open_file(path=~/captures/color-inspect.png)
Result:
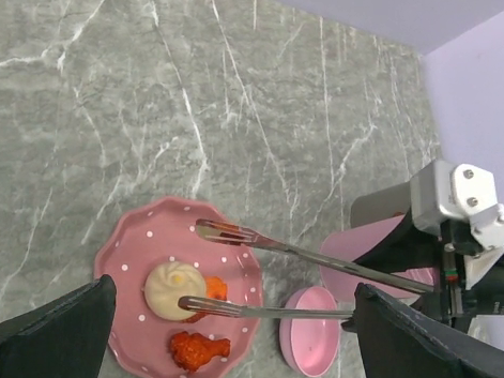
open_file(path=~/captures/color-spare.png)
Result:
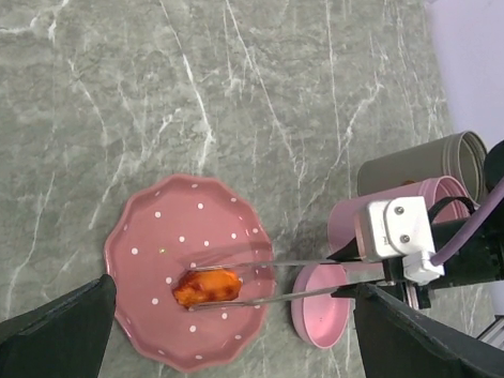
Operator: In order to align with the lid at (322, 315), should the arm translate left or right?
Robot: right
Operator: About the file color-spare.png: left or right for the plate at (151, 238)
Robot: left
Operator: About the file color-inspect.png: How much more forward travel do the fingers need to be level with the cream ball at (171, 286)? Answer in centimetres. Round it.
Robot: 13
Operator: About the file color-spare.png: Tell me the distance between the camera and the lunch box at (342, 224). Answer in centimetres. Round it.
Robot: 57
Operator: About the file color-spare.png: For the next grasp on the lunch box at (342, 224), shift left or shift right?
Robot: right
